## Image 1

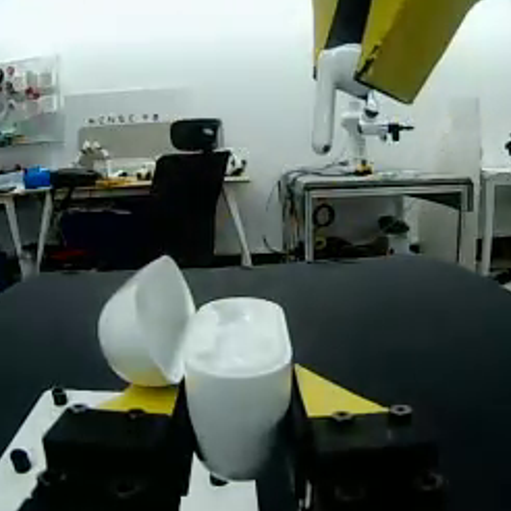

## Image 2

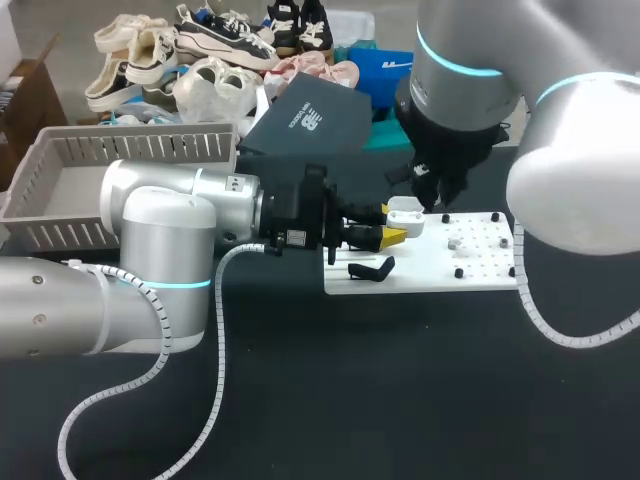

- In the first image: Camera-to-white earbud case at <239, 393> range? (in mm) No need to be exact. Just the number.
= 91
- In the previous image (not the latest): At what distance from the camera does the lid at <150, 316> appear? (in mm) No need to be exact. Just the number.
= 107
